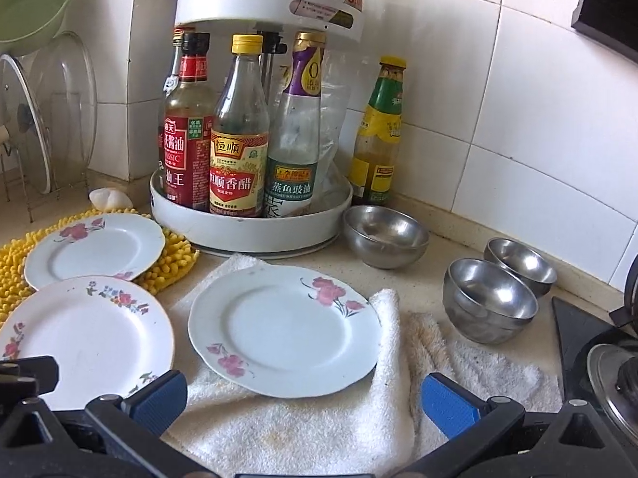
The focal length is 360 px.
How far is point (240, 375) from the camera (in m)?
0.271
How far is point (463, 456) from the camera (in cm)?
6.2
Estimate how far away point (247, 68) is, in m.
0.321
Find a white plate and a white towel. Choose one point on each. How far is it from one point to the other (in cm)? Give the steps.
White plate: pixel (284, 331), depth ≈ 33.2 cm
White towel: pixel (372, 427), depth ≈ 25.2 cm
Gap across the image ≈ 9.5 cm
Depth gap = 33.2 − 25.2 = 8.0 cm
Distance = √(gap across the image² + depth gap²) = √(9.5² + 8.0²) = 12.4 cm
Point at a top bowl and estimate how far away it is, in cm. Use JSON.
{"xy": [511, 255], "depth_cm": 48.1}
